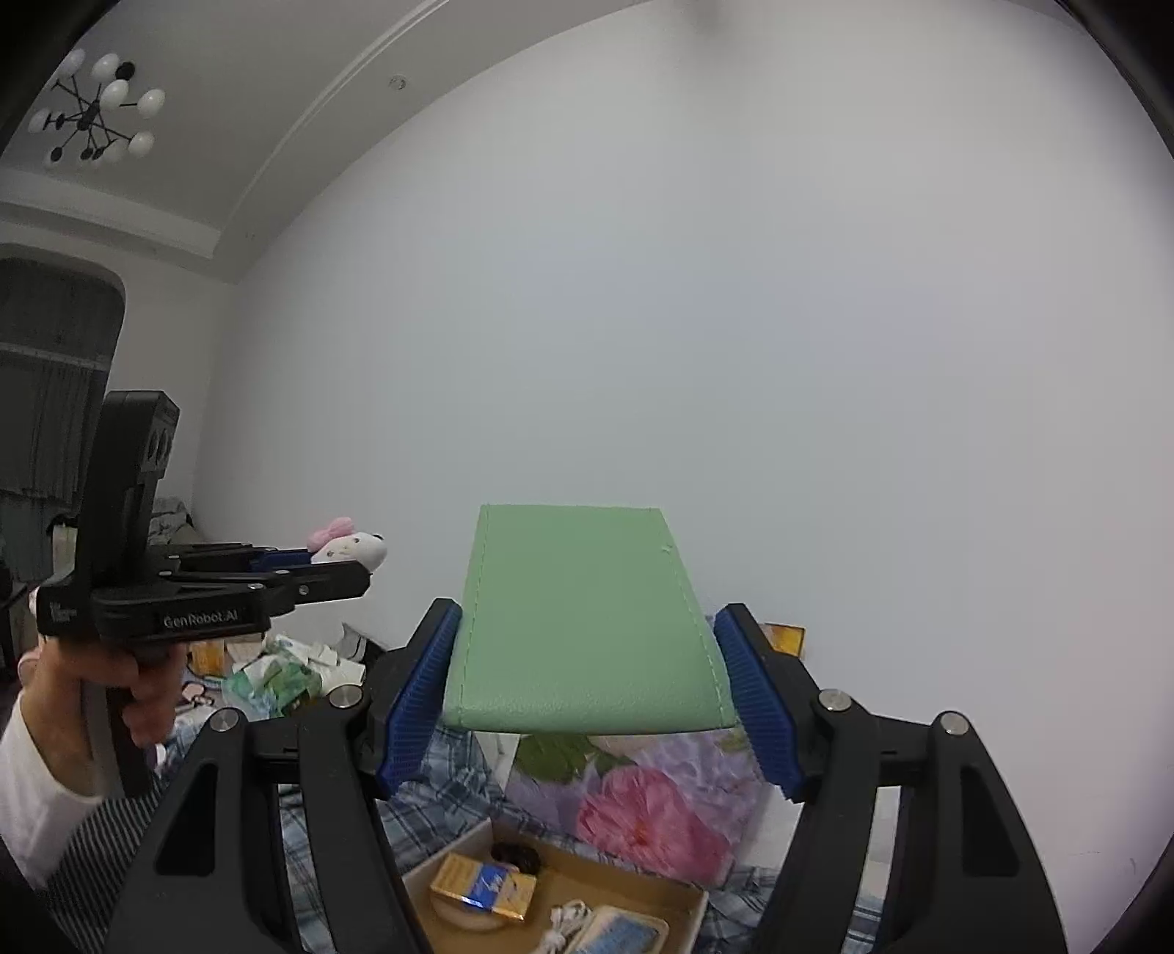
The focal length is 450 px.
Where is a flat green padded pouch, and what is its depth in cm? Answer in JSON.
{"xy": [588, 624], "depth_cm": 11.6}
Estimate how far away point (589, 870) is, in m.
0.327
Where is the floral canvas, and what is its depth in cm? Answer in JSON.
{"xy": [661, 800], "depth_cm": 38.7}
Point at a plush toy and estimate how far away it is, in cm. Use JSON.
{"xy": [353, 547], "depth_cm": 21.2}
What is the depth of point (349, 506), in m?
0.881
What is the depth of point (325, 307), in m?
1.110
